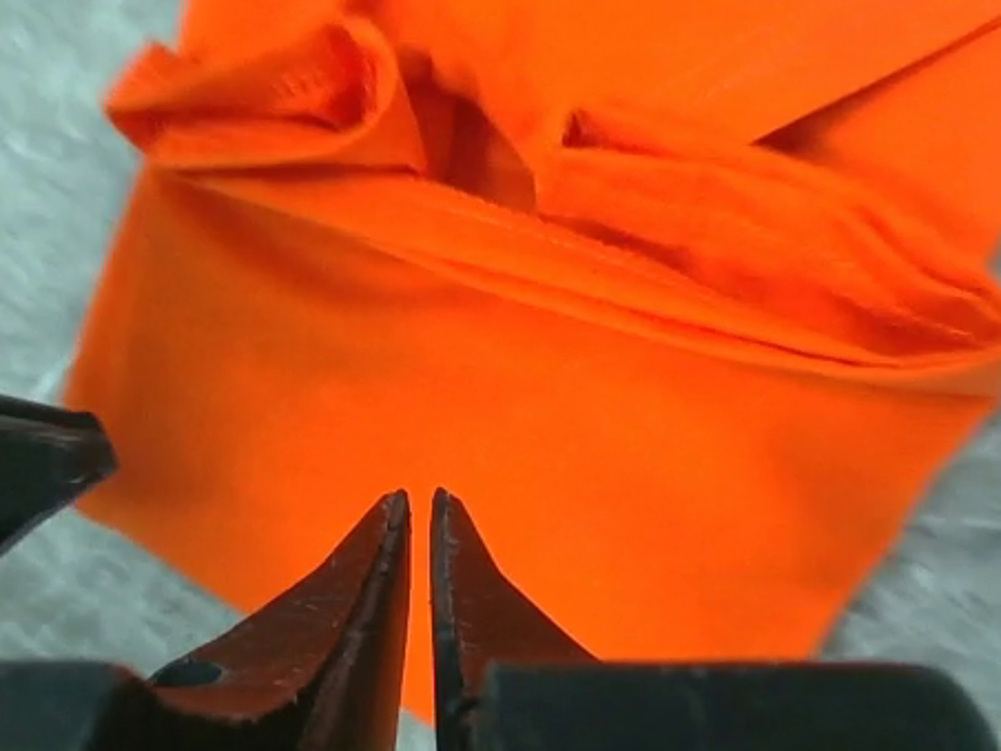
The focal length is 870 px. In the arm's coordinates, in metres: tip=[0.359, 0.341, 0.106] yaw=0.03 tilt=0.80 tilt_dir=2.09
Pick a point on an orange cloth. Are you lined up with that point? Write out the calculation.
Orange cloth: pixel (581, 207)
Where the gripper would land if lowered straight down: (570, 427)
Gap right in the image ≈ 0.003 m
Gap up in the image ≈ 0.053 m
Image right, in the arm's axes = (cos(yaw), sin(yaw)) = (cos(0.03), sin(0.03)) = (1.000, 0.030)
Image up, in the arm's axes = (-sin(yaw), cos(yaw)) = (-0.030, 1.000)
Move = gap right · image right + gap up · image up = 0.003 · (1.000, 0.030) + 0.053 · (-0.030, 1.000) = (0.001, 0.053) m
New position = tip + move = (0.359, 0.341) + (0.001, 0.053) = (0.360, 0.394) m
Length of the move = √(0.001² + 0.053²) = 0.053 m
Lined up (within 0.02 m)? 0.053 ≥ 0.02, so no
